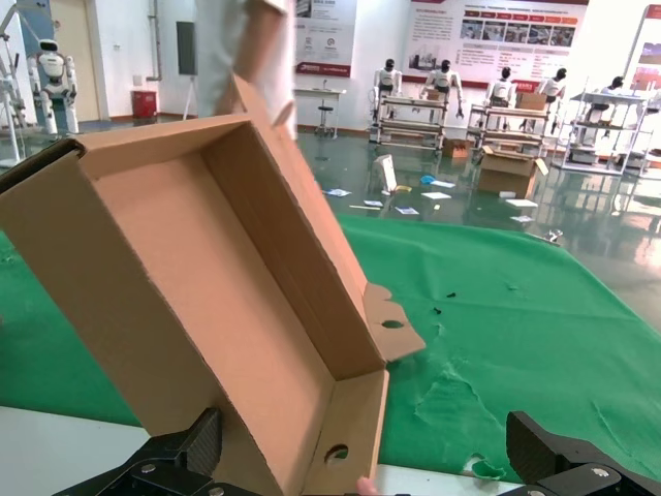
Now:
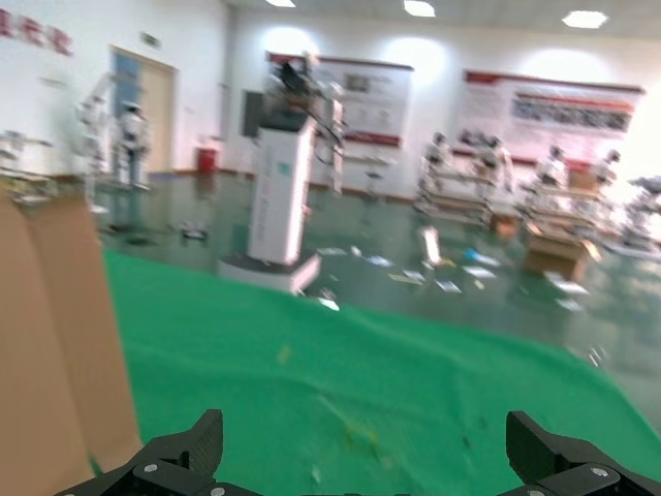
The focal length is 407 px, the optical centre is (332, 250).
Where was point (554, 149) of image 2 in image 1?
[503, 69]
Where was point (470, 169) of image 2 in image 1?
[421, 95]
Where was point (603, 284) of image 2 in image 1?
[551, 199]
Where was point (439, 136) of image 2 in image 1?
[389, 62]
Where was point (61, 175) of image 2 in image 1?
out of view
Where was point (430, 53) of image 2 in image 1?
out of view
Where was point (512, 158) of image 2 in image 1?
[463, 81]
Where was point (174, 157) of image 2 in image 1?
[106, 102]
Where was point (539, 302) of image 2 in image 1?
[494, 219]
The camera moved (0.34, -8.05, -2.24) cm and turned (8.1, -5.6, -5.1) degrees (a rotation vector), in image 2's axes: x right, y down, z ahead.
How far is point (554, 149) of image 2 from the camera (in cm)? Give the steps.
Match in image 1: (503, 69)
Lens distortion: small
With the camera's turn undone = (503, 69) rotated by (-8.1, 5.6, 5.1) degrees = (555, 145)
Parallax in y = 145 - 149 = -4 px, too small to triangulate
Depth by eye ~ 627.6 cm
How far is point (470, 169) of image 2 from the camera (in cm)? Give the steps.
Match in image 1: (421, 95)
Lens distortion: small
With the camera's turn undone = (421, 95) rotated by (-8.1, 5.6, 5.1) degrees = (470, 165)
Parallax in y = 165 - 169 = -4 px, too small to triangulate
Depth by eye ~ 654.0 cm
